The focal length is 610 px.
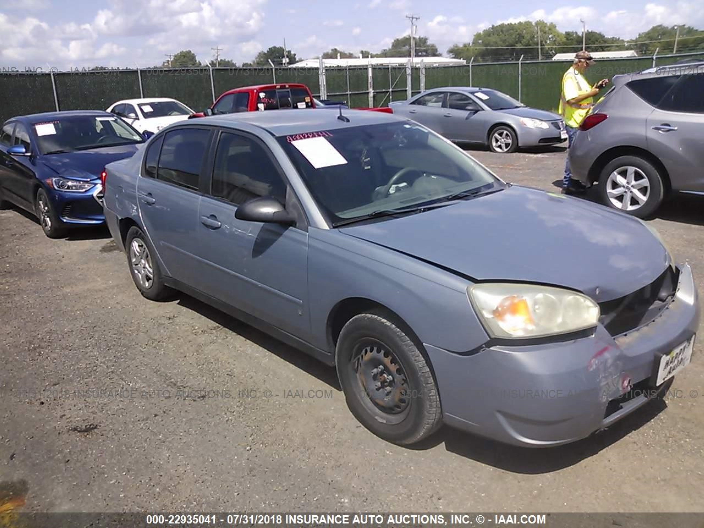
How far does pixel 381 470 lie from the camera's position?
9.94 ft

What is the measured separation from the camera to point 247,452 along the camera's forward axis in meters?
3.25

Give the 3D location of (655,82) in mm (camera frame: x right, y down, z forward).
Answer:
(3367, -2017, 6816)

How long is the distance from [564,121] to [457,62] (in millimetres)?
38224

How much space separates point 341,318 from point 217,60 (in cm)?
3429

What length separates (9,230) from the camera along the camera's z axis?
880 centimetres

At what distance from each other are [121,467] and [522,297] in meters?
2.22

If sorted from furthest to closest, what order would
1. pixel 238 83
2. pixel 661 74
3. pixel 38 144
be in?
pixel 238 83, pixel 38 144, pixel 661 74

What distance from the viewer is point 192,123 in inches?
182

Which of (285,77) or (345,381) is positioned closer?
(345,381)

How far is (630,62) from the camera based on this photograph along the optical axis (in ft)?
65.6

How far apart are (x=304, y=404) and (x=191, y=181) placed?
6.09 feet

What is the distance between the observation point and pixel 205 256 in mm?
4262

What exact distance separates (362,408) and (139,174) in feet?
9.79

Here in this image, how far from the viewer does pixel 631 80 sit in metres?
7.00

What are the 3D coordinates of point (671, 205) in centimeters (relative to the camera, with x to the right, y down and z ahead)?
(396, -72, 762)

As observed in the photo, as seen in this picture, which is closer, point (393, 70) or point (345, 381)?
point (345, 381)

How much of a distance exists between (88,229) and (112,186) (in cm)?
341

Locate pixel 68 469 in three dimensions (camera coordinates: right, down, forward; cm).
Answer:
(-149, 108, 321)

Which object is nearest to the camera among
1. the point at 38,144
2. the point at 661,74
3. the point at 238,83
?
the point at 661,74

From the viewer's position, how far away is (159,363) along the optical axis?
171 inches

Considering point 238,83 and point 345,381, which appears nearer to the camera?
point 345,381

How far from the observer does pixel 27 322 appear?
525cm
